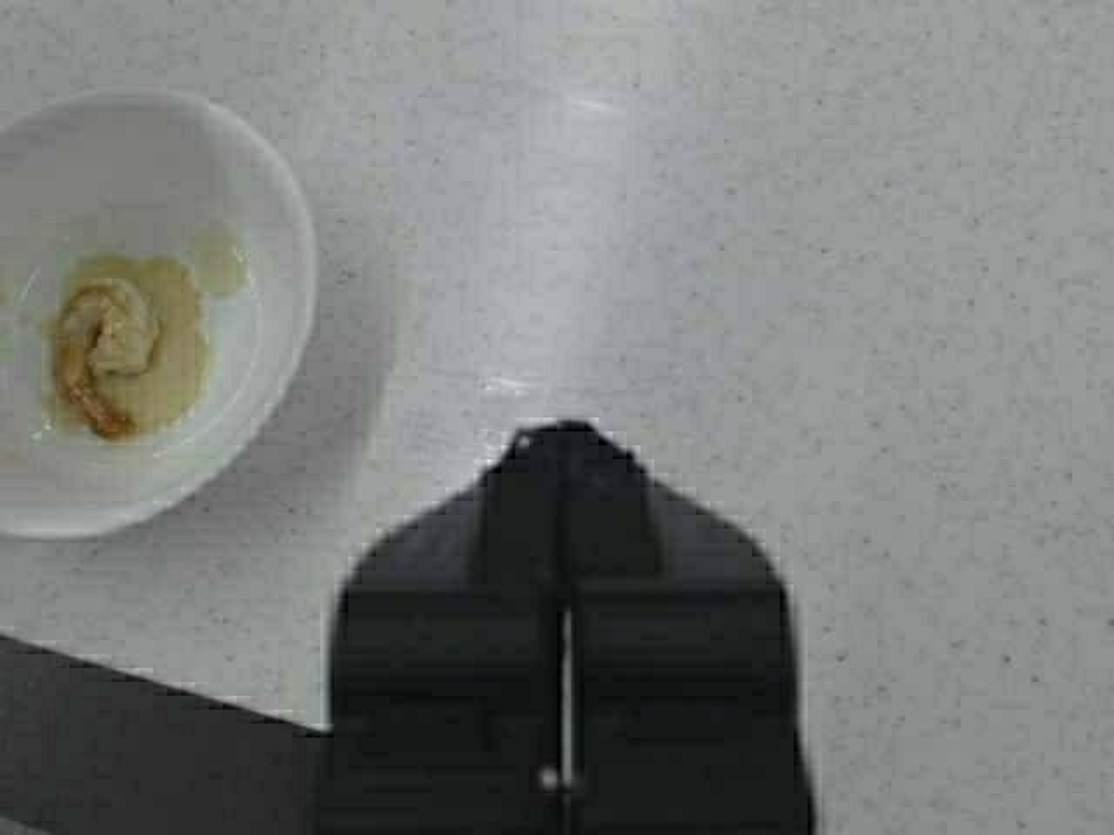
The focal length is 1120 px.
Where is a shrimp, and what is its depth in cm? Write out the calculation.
Location: (107, 334)
Edges: (86, 420), (119, 279)
Size in pixels = sqrt((119 - 86)**2 + (420 - 279)**2) = 145 px
Real size ~ 4.8 cm
Depth = focal length * real size / size in pixels = 1120 * 4.8 / 145 = 37.1 cm
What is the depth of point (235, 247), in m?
0.367
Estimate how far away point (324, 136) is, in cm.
38.9
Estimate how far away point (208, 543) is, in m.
0.360
